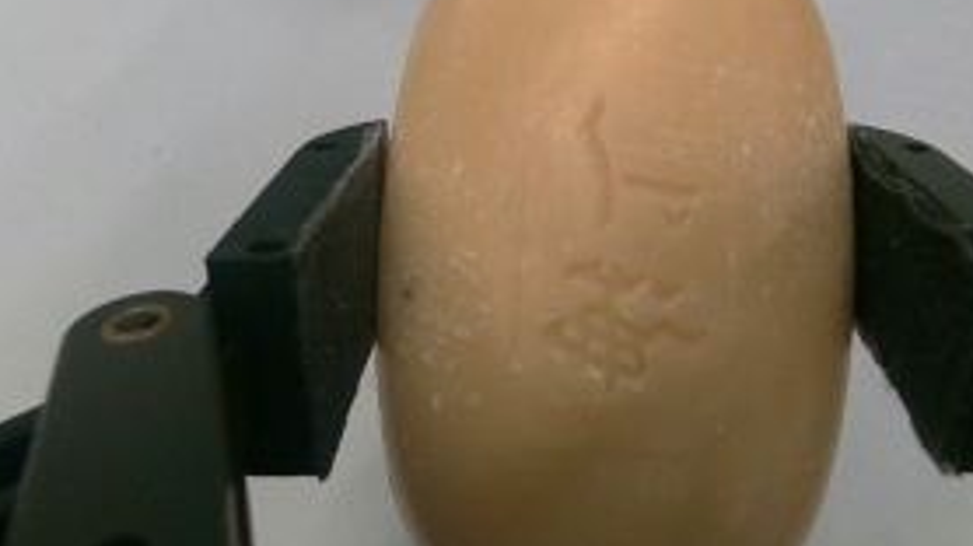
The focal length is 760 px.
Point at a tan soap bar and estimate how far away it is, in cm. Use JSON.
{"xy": [617, 260], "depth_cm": 8.3}
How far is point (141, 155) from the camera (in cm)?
18.6
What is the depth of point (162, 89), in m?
0.190
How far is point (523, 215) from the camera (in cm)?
8.5
